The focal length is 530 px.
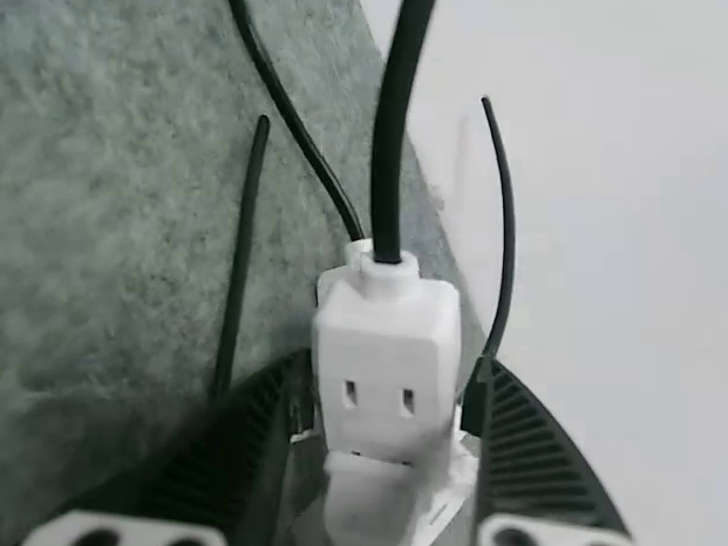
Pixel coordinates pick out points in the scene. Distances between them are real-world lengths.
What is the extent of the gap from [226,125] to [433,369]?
91 mm

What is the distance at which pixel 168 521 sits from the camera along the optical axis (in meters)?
0.07

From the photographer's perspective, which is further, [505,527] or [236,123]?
[236,123]

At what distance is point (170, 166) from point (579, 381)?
220mm

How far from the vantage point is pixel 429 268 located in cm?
23.6

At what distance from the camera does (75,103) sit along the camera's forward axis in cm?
11.3

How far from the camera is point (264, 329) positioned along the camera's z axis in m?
0.14

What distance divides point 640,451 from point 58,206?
0.908 feet

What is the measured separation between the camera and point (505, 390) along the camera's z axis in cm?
11.1

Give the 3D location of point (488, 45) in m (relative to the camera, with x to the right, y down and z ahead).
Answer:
(0.052, -0.096, 0.223)

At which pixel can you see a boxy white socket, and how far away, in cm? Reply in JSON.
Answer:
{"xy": [389, 323], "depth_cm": 10.7}

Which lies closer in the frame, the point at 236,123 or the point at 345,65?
the point at 236,123

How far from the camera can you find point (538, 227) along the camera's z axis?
0.796ft

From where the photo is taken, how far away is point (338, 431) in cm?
11.9

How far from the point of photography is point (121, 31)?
12.6 cm

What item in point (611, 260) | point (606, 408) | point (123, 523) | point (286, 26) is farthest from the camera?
point (606, 408)

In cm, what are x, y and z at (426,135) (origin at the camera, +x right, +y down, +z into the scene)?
(2.9, -6.5, 24.9)

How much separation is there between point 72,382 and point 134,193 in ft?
0.14
